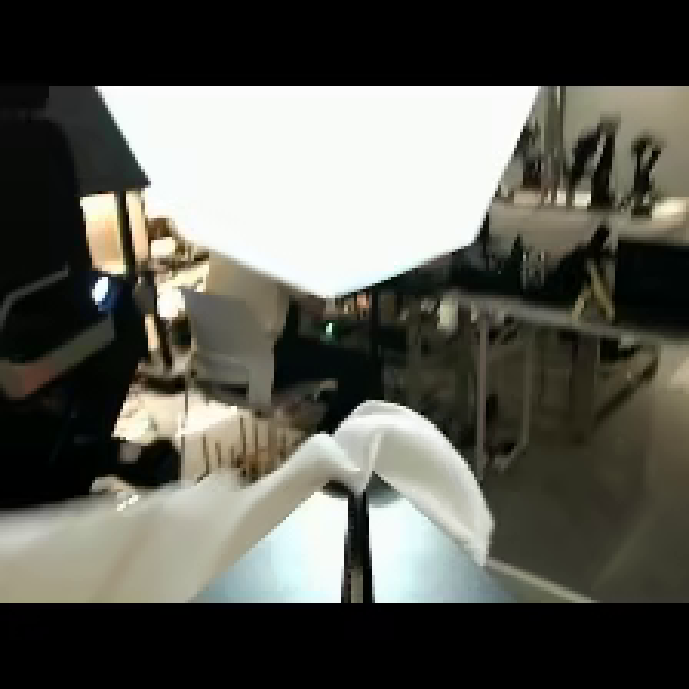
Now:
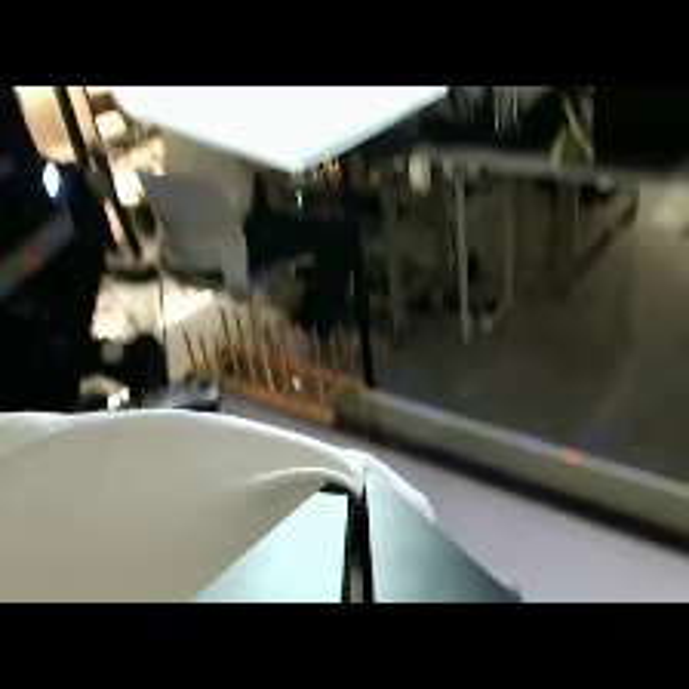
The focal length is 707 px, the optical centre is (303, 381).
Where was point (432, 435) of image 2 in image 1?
hidden
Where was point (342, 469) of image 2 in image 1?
moved
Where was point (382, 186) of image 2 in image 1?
[410, 321]
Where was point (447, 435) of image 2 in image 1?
hidden
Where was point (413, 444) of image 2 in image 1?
hidden
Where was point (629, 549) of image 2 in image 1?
out of view
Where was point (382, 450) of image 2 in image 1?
hidden
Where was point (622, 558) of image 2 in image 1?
out of view
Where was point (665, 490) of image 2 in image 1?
out of view
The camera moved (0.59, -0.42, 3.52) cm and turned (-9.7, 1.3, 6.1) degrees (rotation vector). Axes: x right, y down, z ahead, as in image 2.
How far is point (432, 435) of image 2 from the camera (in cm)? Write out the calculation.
Match in image 1: hidden, so can't triangulate
Depth ≈ 102.9 cm
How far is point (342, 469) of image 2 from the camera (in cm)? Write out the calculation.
Match in image 1: it moved, so can't triangulate
Depth ≈ 15.0 cm
